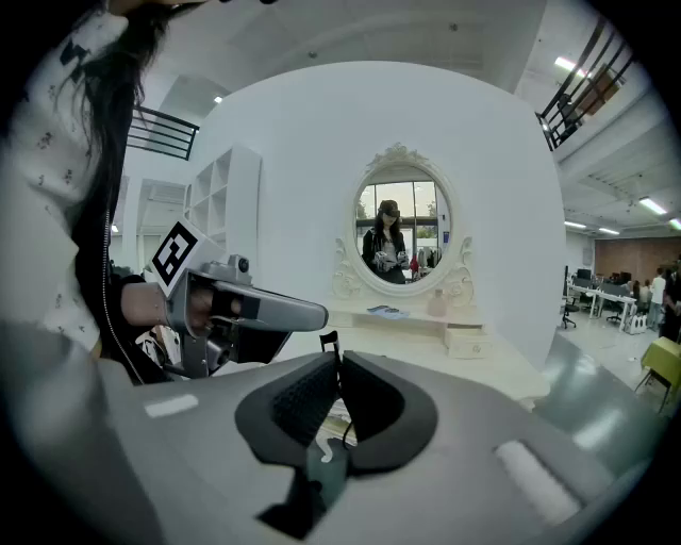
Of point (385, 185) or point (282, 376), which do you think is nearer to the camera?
point (282, 376)

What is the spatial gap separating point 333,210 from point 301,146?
544mm

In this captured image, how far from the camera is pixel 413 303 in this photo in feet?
2.245

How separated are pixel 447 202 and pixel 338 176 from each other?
555mm

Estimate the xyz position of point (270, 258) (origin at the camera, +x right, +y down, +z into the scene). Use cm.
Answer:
(-50.0, -9.8, 108.3)

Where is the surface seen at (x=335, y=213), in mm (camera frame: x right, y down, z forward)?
(-31, -310, 821)

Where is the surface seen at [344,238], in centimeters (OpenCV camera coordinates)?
(1.3, -16.3, 78.1)

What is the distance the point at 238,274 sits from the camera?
165mm

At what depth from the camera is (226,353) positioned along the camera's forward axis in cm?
13.2

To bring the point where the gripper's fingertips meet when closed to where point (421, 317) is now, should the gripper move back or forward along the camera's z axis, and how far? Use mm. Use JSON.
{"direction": "forward", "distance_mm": 466}

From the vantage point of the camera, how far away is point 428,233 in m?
0.672

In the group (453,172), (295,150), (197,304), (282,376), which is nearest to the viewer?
(282,376)

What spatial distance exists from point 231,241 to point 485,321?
4.850ft

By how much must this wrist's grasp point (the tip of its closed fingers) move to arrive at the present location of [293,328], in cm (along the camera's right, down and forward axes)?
(-3.3, -0.6, 2.1)

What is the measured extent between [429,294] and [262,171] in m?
1.396

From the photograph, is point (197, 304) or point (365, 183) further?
point (365, 183)

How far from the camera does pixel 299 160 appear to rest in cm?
90.0

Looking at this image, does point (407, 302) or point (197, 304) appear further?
point (407, 302)

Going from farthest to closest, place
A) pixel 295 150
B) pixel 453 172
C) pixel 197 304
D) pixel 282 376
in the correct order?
pixel 295 150 → pixel 453 172 → pixel 197 304 → pixel 282 376

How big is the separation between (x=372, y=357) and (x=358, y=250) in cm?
72.0

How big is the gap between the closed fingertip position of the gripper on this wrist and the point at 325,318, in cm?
3.7

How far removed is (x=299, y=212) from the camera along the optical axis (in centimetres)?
93.3

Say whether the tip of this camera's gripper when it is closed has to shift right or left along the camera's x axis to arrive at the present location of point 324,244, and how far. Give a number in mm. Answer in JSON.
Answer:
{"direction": "left", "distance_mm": 89}

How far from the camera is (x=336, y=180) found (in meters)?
0.797

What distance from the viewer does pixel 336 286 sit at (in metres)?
0.813

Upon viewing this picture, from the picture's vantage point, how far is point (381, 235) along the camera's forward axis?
0.753m

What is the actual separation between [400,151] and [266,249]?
102.1cm
